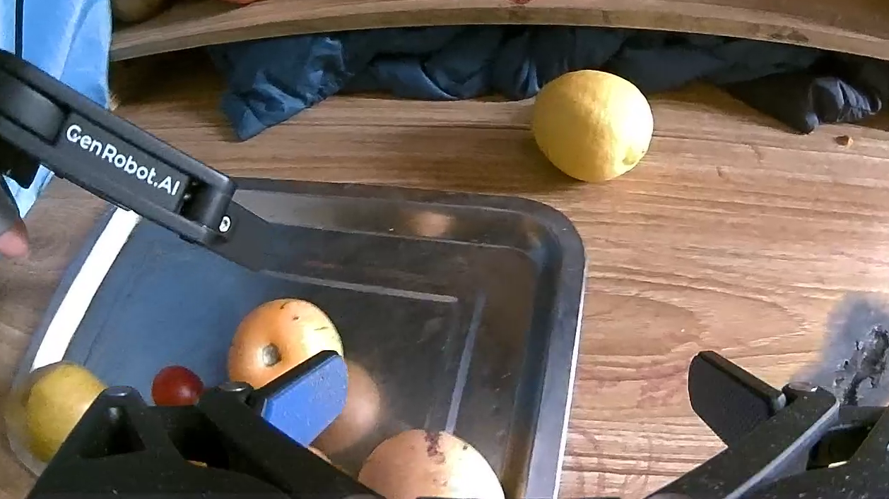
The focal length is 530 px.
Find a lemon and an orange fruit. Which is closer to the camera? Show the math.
Lemon: at (593, 128), depth ≈ 23.8 cm
Orange fruit: at (283, 336), depth ≈ 18.1 cm
Comparison: 18.1 < 23.8
Closer to the camera: orange fruit
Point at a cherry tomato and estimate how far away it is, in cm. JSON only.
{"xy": [177, 383], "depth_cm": 19.0}
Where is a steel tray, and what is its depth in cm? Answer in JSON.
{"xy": [569, 308], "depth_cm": 21.1}
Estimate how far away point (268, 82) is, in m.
0.32
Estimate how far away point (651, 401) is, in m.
0.20
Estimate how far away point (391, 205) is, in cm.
25.4
